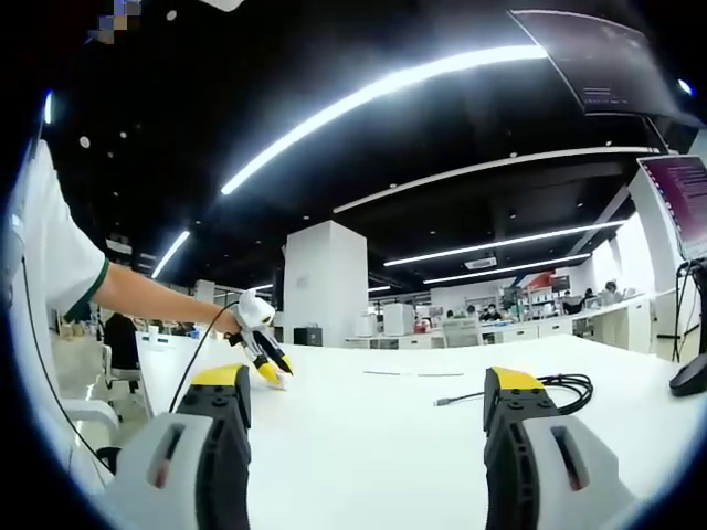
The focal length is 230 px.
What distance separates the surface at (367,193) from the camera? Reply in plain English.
Around 3.23m.
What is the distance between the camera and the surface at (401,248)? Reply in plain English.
Close to 5.05m.
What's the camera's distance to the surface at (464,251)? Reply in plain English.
Looks like 4.84m.
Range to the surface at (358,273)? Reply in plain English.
About 4.05m from the camera.
